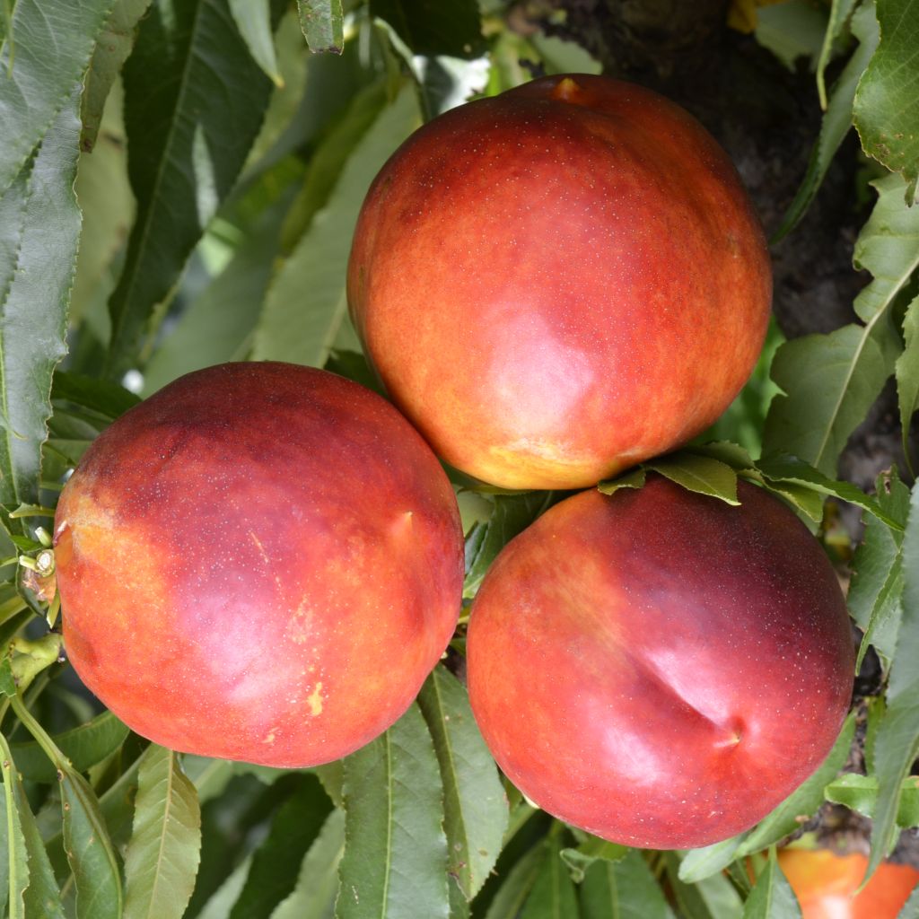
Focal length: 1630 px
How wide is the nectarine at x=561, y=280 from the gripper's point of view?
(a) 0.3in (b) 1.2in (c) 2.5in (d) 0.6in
c
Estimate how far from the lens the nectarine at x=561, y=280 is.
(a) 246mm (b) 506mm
a
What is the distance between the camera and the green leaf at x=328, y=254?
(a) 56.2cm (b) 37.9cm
b
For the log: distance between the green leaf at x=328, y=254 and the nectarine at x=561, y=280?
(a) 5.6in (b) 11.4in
a
